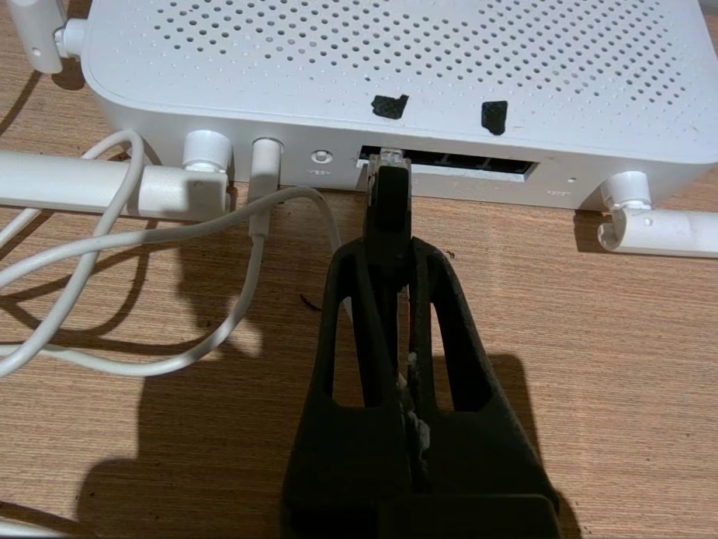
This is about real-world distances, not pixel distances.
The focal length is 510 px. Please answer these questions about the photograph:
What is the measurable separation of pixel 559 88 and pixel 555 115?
11 millimetres

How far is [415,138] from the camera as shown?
0.143 meters

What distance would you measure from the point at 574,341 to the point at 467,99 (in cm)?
8.6

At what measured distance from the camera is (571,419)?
159mm

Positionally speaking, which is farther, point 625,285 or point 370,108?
point 625,285

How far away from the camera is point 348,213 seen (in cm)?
16.7

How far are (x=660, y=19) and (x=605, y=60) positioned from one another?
3.0 cm

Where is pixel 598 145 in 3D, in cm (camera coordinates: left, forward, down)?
(-7.1, 15.1, -3.7)

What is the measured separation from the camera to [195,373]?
14.2 centimetres

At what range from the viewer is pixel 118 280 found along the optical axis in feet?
0.494

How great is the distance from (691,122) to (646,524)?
0.123m

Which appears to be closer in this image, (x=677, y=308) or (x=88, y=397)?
(x=88, y=397)

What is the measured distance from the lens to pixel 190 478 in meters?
0.132

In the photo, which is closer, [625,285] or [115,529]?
[115,529]

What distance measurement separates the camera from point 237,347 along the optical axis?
14.7 centimetres

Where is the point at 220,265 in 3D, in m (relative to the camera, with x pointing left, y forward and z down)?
(0.043, 0.156, -0.001)

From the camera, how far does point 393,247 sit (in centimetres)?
11.9

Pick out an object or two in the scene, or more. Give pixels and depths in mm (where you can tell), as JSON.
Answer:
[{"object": "flat white router", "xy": [404, 61], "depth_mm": 150}, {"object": "ethernet cable", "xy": [387, 212]}]
